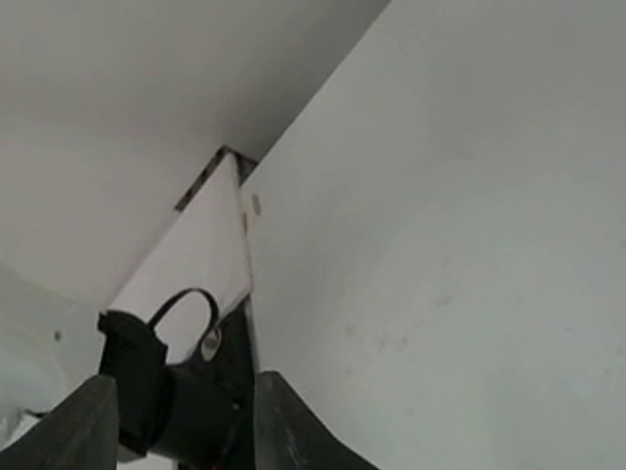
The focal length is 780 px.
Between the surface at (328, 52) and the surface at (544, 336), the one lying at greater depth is the surface at (328, 52).
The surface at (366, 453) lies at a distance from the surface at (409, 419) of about 0.037 m.
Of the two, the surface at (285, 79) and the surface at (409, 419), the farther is the surface at (285, 79).
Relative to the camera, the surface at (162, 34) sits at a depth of 0.694 m.
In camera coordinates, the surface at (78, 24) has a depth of 0.670 m.
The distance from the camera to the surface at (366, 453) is 0.443 m.
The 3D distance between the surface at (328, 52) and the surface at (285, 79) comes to 0.047 m.
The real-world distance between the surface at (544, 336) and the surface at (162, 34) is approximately 0.458 m.
